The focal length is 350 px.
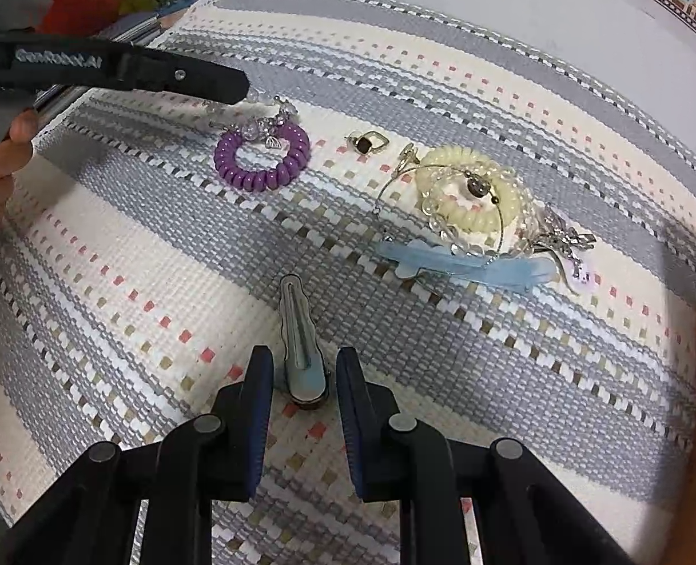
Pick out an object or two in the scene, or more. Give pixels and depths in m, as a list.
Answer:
- silver hair clip [301,338]: 0.128 m

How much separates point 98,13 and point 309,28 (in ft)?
0.785

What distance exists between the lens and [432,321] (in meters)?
0.139

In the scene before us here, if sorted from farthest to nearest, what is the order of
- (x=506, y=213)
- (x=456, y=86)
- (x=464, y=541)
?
(x=456, y=86), (x=506, y=213), (x=464, y=541)

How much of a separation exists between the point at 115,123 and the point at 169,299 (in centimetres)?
16.6

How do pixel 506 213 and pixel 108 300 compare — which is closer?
pixel 108 300

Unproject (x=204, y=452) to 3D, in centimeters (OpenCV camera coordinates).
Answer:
(-3.1, 3.8, 6.7)

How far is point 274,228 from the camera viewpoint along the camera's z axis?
0.156 meters

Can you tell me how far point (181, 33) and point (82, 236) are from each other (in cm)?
24.7

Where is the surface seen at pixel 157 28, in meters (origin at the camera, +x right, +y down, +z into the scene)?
(-0.194, -0.273, 0.261)

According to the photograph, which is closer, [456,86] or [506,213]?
[506,213]

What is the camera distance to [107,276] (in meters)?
0.143

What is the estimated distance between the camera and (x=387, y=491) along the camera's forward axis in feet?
0.223

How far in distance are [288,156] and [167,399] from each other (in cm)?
12.9

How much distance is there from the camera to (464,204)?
0.155 meters

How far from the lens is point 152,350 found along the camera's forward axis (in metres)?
0.129

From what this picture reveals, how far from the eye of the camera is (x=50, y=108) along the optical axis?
0.204m

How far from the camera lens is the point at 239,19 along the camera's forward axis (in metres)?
0.263
